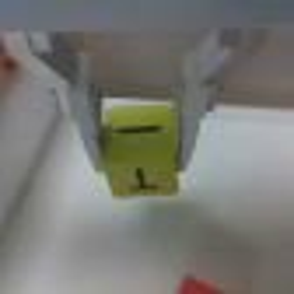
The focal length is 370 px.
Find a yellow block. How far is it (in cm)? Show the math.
Position in the image: (138, 152)
Edge pixels: (103, 150), (173, 150)
Size in pixels = 173 − 103 = 70 px
Physical size ≈ 4.0 cm
Distance = focal length × physical size / size in pixels = 370 × 4.0 / 70 = 21.1 cm
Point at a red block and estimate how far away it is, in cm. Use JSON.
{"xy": [190, 285], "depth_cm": 17.5}
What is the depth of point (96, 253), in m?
0.226
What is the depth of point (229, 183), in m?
0.251
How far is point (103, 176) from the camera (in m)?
0.262
